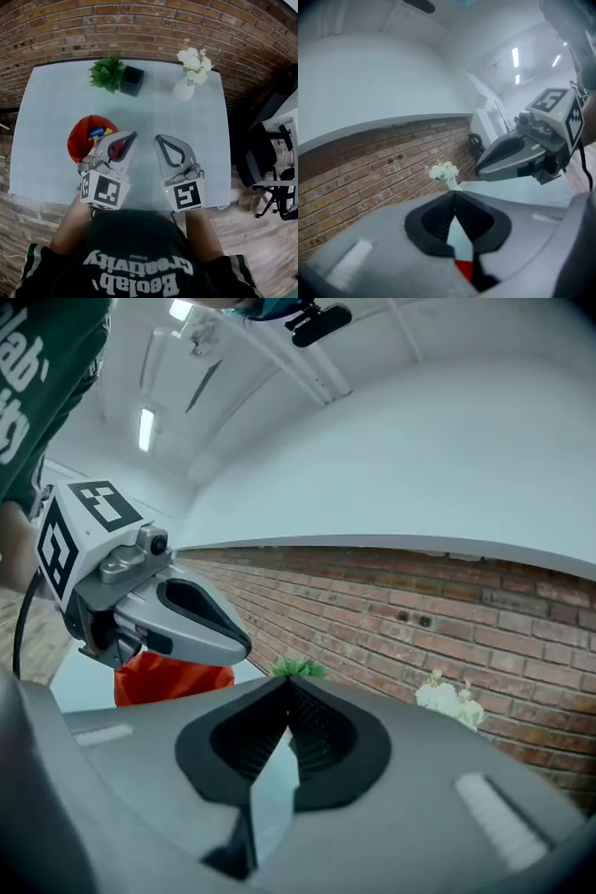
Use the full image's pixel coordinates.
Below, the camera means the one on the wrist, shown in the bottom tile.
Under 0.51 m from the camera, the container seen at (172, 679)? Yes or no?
Yes.
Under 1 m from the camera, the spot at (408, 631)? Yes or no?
Yes.
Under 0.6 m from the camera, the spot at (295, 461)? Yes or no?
No.
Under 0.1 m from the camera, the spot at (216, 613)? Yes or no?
No.
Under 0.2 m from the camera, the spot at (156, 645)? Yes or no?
Yes.
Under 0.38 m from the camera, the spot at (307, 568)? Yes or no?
No.
